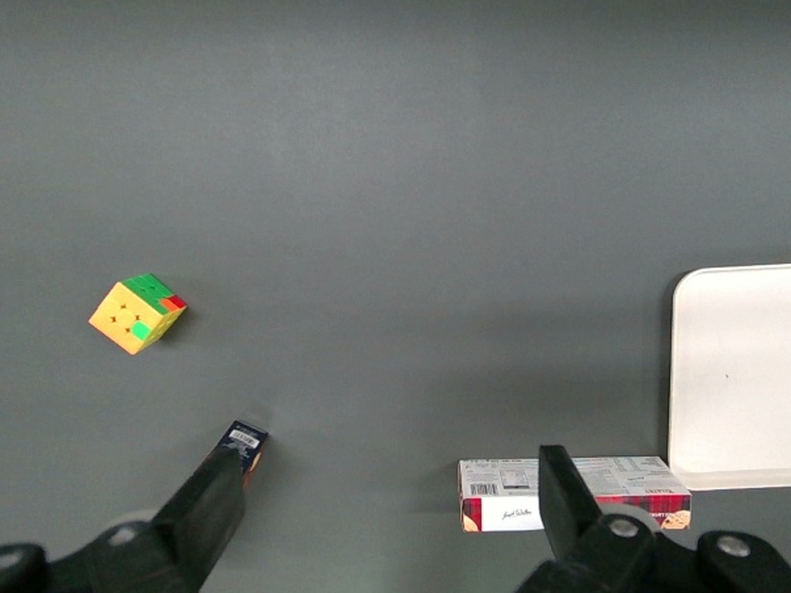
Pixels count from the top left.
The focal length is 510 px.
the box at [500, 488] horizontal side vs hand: right
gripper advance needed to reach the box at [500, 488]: 34.5 cm
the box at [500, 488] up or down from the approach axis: down
